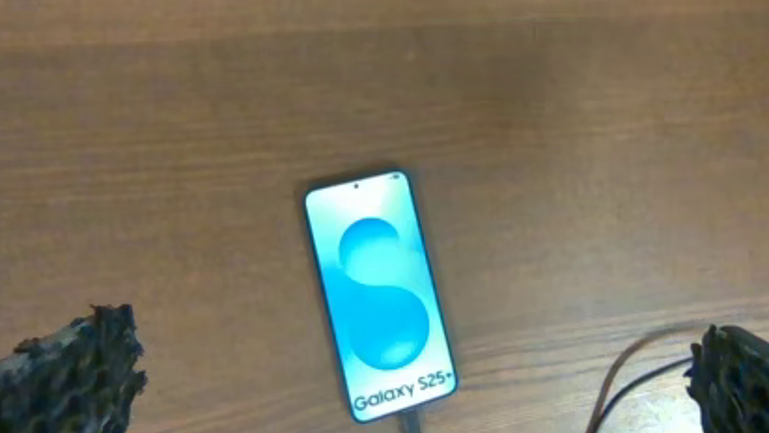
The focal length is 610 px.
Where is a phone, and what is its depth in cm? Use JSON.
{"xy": [361, 211], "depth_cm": 41.3}
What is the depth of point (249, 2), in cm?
42.5
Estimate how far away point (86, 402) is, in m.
0.084
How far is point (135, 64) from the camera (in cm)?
40.0
